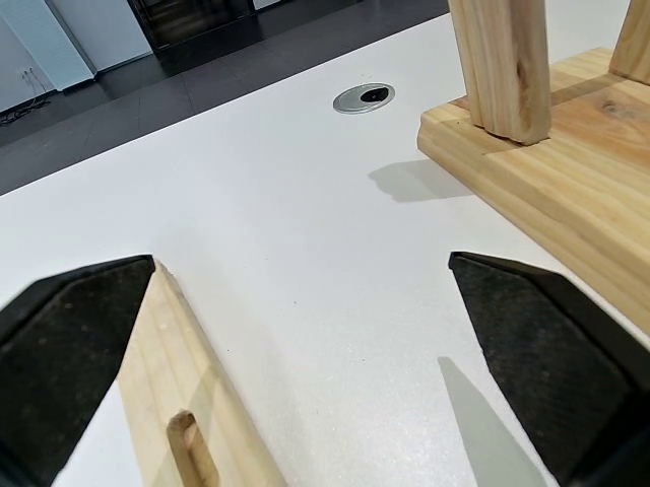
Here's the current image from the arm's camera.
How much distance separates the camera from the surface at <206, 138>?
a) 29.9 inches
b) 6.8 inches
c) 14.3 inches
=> c
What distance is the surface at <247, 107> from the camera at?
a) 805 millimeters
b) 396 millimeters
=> b
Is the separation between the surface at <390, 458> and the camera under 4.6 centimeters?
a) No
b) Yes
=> a
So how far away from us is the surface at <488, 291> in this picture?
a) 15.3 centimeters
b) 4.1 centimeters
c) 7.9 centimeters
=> c
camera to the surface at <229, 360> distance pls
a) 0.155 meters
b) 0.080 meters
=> a
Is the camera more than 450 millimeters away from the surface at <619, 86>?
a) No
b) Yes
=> a
